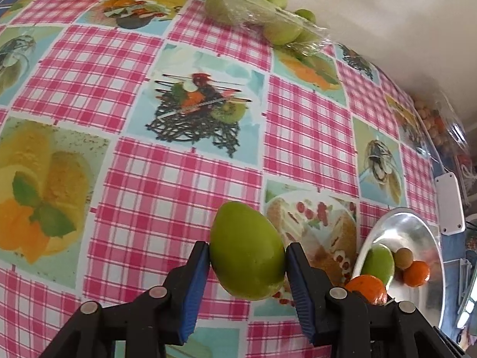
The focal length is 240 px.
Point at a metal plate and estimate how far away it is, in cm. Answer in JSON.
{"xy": [400, 227], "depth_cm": 24.2}
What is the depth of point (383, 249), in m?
0.204
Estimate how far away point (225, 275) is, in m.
0.110
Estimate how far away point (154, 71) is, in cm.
19.3
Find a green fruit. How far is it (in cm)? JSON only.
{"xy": [246, 253], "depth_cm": 10.7}
